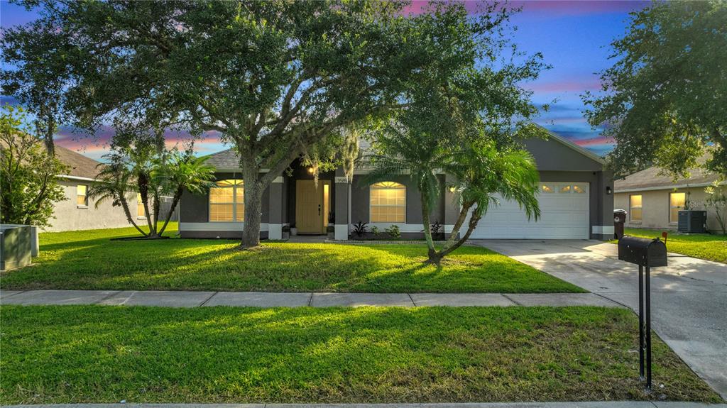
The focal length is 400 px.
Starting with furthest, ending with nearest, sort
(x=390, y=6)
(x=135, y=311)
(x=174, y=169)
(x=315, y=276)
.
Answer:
1. (x=174, y=169)
2. (x=390, y=6)
3. (x=315, y=276)
4. (x=135, y=311)

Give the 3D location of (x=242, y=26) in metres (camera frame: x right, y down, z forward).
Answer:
(-2.16, -3.17, 7.17)

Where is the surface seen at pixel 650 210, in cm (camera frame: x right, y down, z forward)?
(1604, 36, 2242)

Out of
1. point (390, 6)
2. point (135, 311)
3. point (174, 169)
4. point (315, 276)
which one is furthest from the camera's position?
point (174, 169)

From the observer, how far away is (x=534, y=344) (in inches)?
170

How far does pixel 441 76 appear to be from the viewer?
320 inches

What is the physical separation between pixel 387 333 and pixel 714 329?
164 inches

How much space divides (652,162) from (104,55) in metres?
16.0

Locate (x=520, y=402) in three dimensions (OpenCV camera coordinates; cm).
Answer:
(125, 158, 320)

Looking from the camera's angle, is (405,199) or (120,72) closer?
(120,72)

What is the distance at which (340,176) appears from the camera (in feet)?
47.6

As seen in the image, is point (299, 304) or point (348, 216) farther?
point (348, 216)

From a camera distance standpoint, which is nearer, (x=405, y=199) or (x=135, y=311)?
(x=135, y=311)

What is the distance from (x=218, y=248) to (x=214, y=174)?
226 inches

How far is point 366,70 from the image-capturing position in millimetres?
8312

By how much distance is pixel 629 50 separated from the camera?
12.3 m

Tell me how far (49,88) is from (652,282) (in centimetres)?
1260

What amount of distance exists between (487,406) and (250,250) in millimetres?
8116

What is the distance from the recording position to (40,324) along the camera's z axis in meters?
4.90

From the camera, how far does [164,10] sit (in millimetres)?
8023

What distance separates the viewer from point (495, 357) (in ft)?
12.9

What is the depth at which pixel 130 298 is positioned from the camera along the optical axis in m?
6.34

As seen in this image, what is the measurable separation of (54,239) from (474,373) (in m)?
17.0
